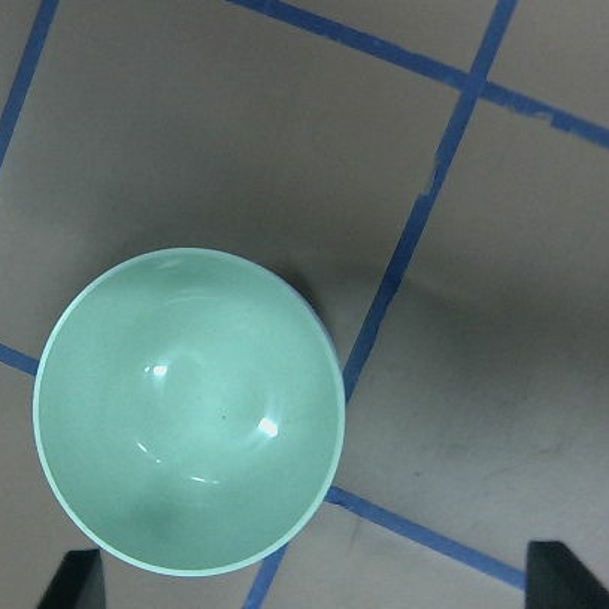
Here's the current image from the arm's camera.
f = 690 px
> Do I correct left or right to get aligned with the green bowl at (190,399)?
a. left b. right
a.
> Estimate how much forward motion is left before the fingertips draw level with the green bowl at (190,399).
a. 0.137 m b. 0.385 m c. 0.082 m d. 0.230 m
d.
